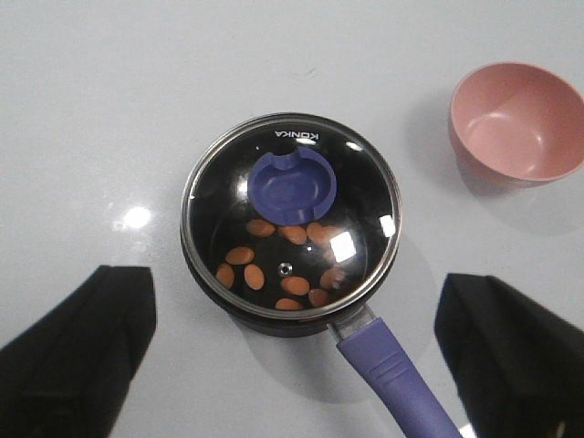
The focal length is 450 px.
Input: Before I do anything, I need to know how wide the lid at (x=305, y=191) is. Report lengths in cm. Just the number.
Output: 16.3
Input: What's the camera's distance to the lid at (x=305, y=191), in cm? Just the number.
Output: 30.1
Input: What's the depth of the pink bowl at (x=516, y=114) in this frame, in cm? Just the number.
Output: 46.3
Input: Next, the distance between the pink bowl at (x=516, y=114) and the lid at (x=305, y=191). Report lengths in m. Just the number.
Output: 0.285
